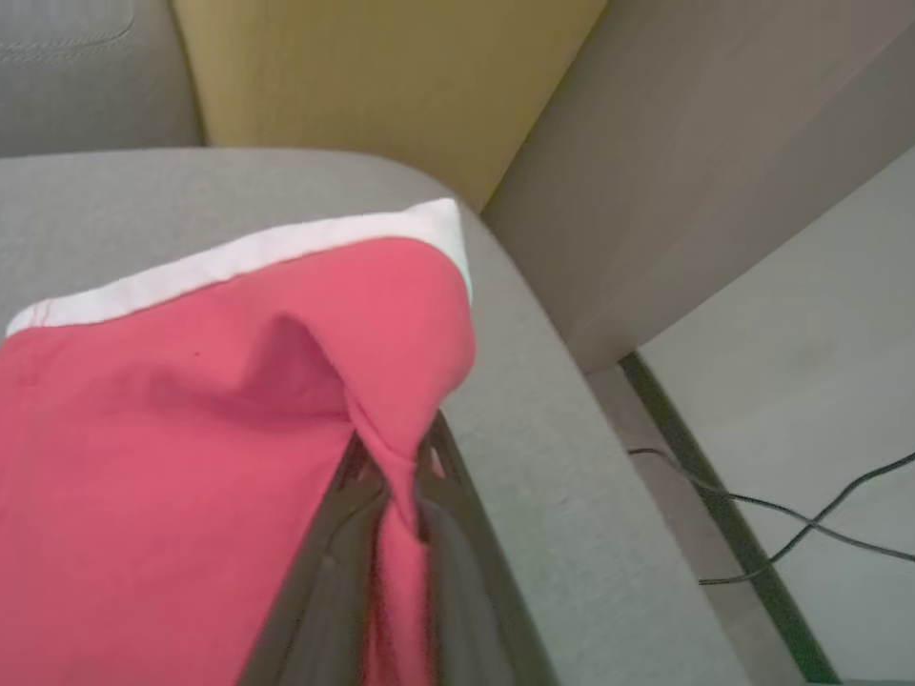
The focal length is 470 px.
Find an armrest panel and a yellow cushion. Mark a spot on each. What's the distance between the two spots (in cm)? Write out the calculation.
Armrest panel: pixel (688, 162), depth ≈ 37.1 cm
Yellow cushion: pixel (375, 86), depth ≈ 34.5 cm
Gap in the image plane ≈ 25.4 cm
Depth gap = 37.1 - 34.5 = 2.6 cm
Distance = √(gap in the image plane² + depth gap²) = √(25.4² + 2.6²) = 25.5 cm
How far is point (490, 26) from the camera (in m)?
0.334
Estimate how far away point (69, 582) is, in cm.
14.5
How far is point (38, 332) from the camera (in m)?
0.180
